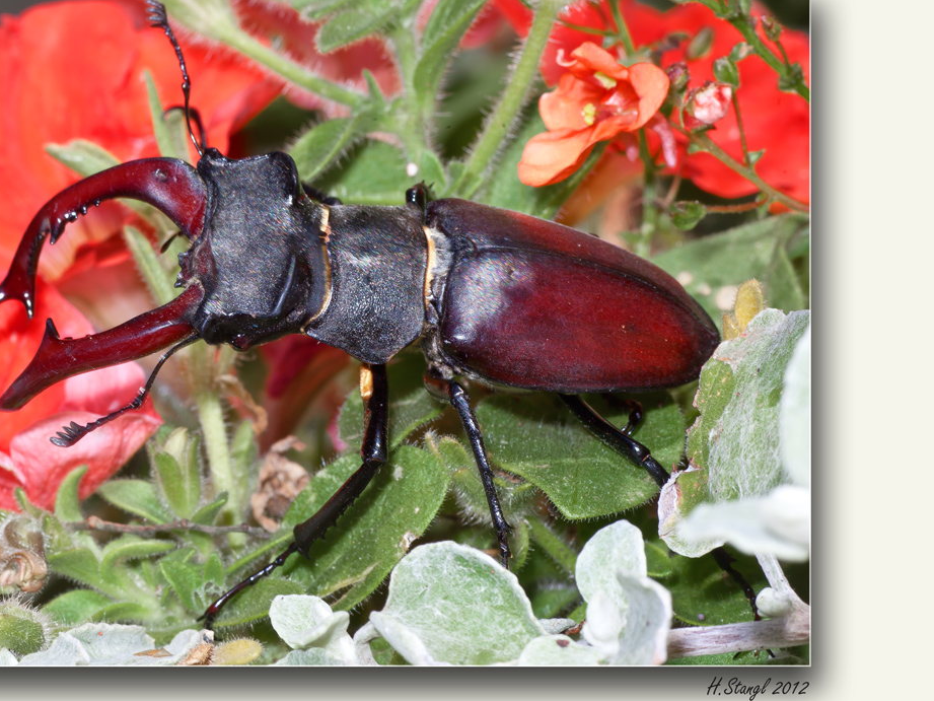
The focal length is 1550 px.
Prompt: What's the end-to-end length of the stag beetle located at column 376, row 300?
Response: Estimated 6.7 cm.

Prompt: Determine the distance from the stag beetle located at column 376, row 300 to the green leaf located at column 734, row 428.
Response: Straight line: 3.6 cm.

